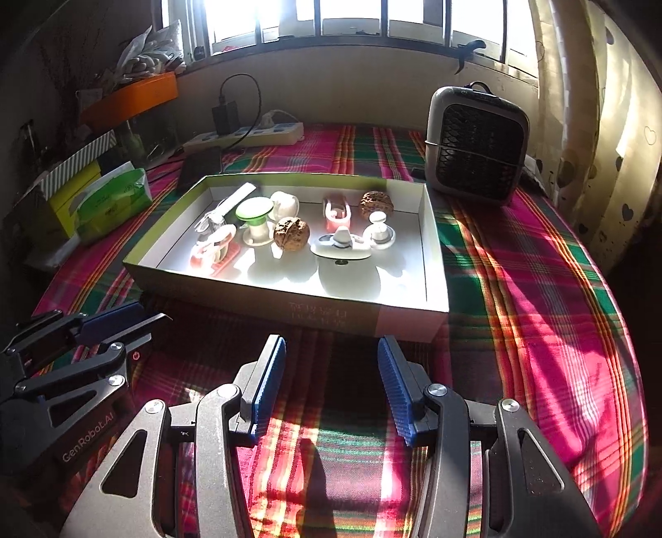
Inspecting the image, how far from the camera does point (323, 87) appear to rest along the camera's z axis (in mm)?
446

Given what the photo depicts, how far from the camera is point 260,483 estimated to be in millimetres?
98

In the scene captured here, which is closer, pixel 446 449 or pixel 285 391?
pixel 446 449

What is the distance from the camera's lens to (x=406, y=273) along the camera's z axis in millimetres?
190

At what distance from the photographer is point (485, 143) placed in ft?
0.678

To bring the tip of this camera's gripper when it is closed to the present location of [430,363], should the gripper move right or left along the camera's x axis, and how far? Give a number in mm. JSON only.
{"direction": "right", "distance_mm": 61}

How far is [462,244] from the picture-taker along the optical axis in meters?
0.215

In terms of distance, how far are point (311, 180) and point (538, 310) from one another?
0.802 ft

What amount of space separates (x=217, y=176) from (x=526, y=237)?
35.8 centimetres

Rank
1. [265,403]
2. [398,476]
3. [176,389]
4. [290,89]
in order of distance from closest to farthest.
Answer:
[265,403] → [398,476] → [176,389] → [290,89]

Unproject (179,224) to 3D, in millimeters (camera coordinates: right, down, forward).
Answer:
(-156, -55, 228)

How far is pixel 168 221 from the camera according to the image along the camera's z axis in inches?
8.26

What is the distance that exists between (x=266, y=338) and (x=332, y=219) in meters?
0.112

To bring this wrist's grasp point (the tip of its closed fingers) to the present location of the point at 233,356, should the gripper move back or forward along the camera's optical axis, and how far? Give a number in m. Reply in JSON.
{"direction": "forward", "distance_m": 0.021}

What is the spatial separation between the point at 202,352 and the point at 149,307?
0.076 meters

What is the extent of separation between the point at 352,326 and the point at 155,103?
2.053ft

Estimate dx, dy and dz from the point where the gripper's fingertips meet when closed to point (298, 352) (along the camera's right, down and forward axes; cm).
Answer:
(-2.1, 1.0, 2.3)

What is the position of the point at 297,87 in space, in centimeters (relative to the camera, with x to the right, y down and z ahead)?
(-7.2, -42.4, 44.9)

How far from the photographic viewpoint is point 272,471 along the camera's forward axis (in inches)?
4.07

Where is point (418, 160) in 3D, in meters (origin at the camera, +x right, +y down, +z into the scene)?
(0.139, -0.183, 0.352)

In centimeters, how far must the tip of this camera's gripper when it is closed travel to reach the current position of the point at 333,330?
2.7

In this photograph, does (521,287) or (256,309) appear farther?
(521,287)

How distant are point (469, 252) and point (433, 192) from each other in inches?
4.25

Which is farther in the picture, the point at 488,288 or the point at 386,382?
the point at 488,288

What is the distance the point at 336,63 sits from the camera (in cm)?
40.2

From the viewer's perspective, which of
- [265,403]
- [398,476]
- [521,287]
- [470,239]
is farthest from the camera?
[470,239]

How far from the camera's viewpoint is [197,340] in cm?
15.8
